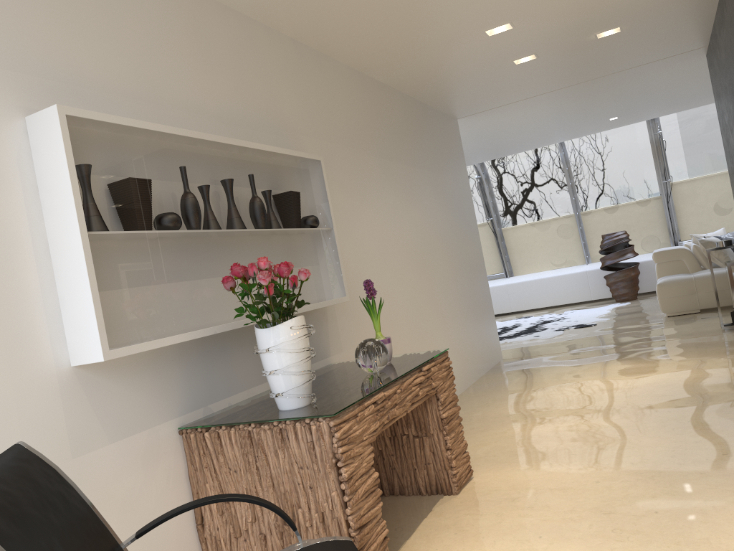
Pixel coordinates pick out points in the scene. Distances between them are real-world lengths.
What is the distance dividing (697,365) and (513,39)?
3.11m

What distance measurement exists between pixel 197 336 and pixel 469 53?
144 inches

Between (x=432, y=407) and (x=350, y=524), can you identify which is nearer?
(x=350, y=524)

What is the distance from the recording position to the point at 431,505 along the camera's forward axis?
3334 mm

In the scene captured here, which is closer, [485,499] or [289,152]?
[485,499]

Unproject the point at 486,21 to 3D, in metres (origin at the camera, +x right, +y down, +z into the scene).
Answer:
(0.86, -1.84, 4.60)

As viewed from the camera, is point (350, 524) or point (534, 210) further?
point (534, 210)

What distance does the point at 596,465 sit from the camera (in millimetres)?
3463

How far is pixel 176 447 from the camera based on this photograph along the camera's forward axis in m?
2.70

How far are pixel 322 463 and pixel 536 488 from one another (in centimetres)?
142

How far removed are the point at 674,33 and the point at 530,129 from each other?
3.36 metres

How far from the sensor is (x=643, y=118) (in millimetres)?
9922

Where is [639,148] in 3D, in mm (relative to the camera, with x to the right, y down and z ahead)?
(4907, -2282, 11467)

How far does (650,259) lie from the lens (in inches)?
453

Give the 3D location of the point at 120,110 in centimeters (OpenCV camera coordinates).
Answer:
(-106, -71, 274)

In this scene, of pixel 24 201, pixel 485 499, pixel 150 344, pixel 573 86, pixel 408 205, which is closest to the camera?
pixel 24 201

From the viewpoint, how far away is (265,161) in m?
3.38

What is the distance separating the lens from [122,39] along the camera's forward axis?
2823 millimetres

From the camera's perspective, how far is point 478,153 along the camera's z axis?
34.0 feet

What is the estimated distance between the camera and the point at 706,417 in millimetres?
3932

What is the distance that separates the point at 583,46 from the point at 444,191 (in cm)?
188

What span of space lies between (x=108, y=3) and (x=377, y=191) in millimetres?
2639

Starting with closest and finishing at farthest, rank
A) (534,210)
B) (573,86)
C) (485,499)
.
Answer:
1. (485,499)
2. (573,86)
3. (534,210)
